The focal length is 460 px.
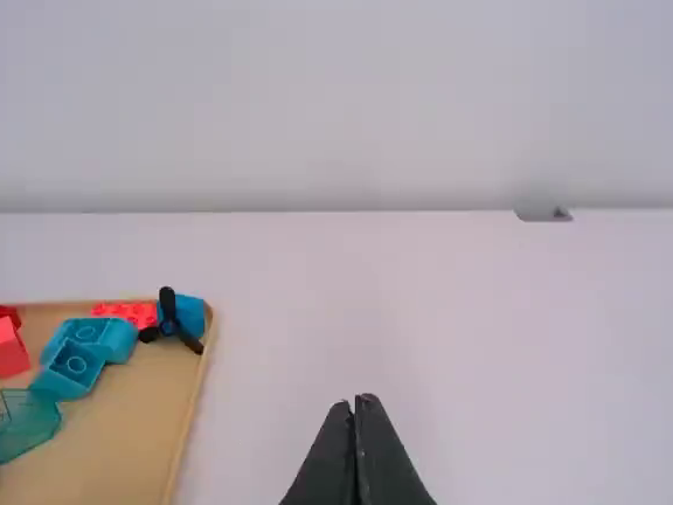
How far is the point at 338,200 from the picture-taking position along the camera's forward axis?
591 mm

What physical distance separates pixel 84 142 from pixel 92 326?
28.9 cm

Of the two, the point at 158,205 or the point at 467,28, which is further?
the point at 158,205

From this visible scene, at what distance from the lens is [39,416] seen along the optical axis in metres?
0.30

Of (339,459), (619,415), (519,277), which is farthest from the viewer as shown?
(519,277)

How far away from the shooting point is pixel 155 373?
34.7cm

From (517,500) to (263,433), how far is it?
0.538 ft

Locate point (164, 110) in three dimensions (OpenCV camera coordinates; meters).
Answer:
(-0.199, -0.164, 0.533)

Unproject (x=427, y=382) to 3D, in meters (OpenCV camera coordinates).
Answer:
(0.068, 0.098, 0.339)

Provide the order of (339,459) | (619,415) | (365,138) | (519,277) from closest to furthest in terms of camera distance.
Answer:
(339,459)
(619,415)
(519,277)
(365,138)

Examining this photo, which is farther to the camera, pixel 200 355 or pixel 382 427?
pixel 200 355

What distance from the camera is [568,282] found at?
0.44 metres

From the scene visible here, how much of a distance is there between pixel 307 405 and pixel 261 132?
1.122 feet

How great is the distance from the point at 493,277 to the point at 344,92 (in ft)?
0.87

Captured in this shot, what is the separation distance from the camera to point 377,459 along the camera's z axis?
6.6 cm

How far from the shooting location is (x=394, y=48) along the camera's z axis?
1.634 feet

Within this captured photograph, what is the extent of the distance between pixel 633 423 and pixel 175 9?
1.815 feet

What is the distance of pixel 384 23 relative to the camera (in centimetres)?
48.6

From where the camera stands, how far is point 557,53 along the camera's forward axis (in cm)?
49.9

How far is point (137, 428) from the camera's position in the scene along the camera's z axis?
1.006 feet

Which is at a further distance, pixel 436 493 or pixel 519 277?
pixel 519 277

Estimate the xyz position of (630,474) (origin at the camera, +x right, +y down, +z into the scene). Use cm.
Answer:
(18.3, 13.8, 27.4)

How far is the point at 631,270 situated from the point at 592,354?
151mm
